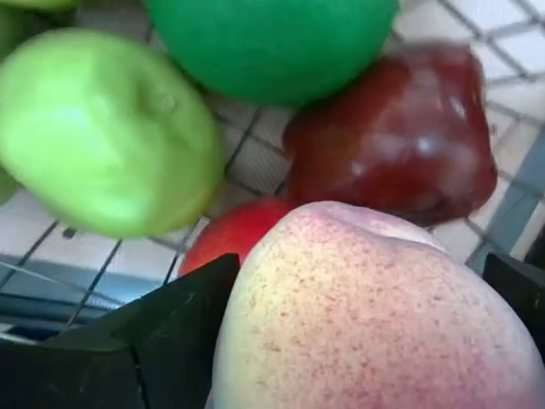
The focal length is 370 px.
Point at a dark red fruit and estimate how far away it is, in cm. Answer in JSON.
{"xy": [399, 125], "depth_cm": 12.8}
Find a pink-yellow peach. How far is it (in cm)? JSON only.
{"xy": [370, 307], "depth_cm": 7.0}
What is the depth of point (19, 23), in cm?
12.7
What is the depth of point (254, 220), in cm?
14.3
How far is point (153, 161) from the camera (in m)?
0.124
